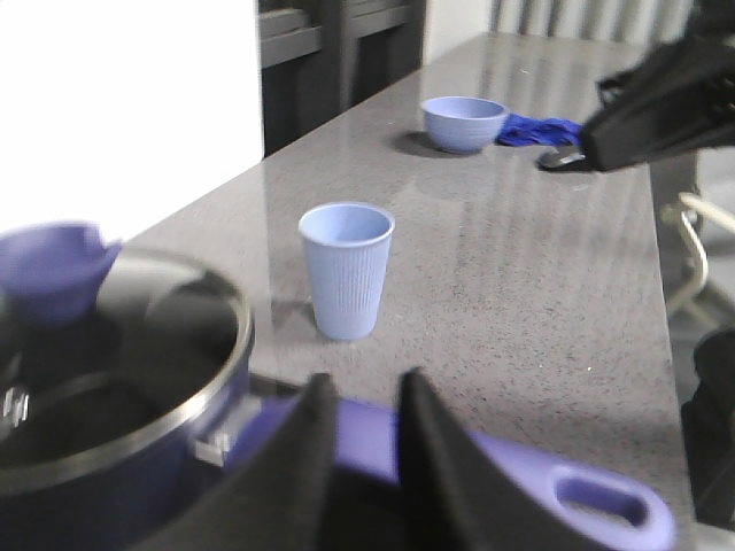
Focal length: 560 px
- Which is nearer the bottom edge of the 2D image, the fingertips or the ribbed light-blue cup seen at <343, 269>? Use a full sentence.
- The fingertips are nearer the bottom of the 2D image than the ribbed light-blue cup seen at <343, 269>.
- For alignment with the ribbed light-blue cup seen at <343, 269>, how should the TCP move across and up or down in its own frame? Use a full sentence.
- The gripper should go 1.5 cm to the left and 10.9 cm down.
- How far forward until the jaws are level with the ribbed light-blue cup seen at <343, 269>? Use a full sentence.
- The approach-axis offset between the TCP and the ribbed light-blue cup seen at <343, 269> is 34.7 cm.
